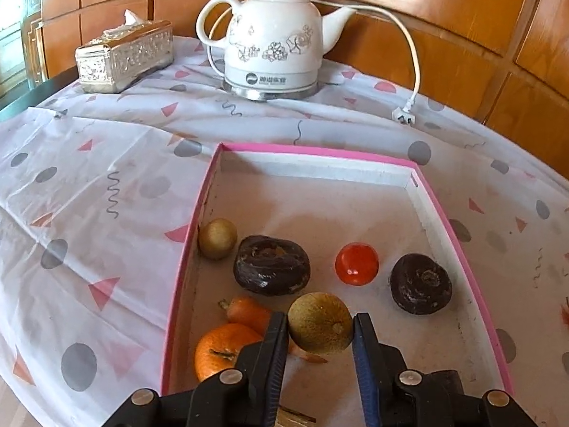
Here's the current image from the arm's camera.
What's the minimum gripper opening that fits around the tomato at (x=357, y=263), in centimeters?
Around 2.9 centimeters across.
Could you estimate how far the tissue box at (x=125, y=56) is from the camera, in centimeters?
It's roughly 33.3 centimeters from the lens.
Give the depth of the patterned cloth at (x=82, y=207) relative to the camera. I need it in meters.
0.200 meters from the camera.
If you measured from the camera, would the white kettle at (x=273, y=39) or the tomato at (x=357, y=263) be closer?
The tomato is the nearer one.
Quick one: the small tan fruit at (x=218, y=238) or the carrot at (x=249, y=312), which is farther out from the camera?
The small tan fruit is more distant.
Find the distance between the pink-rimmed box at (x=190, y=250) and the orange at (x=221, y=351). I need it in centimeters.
7.3 centimeters or so.
